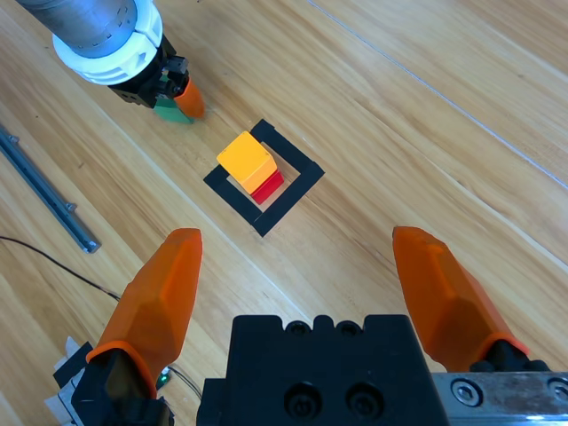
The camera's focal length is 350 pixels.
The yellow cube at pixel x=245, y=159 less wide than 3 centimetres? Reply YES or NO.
NO.

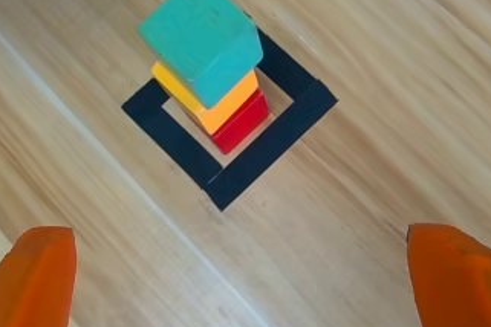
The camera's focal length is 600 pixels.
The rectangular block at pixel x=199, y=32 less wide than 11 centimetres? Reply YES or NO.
YES.

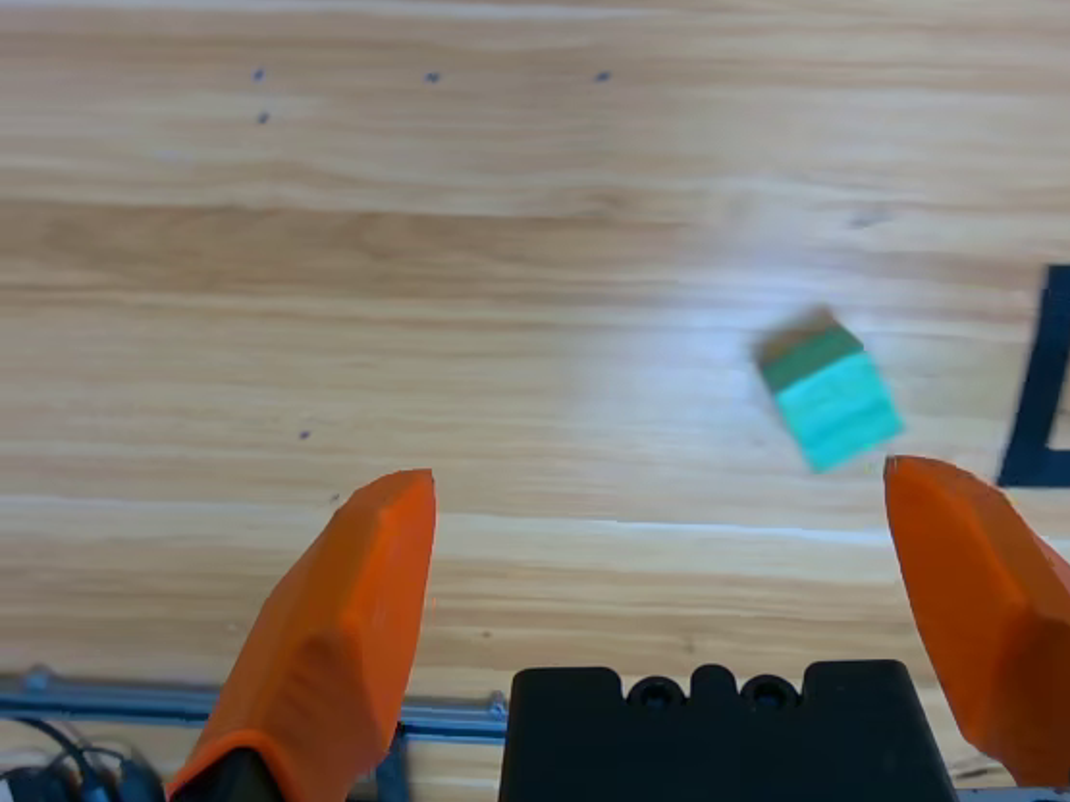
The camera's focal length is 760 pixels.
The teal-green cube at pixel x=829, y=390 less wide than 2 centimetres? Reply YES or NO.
NO.

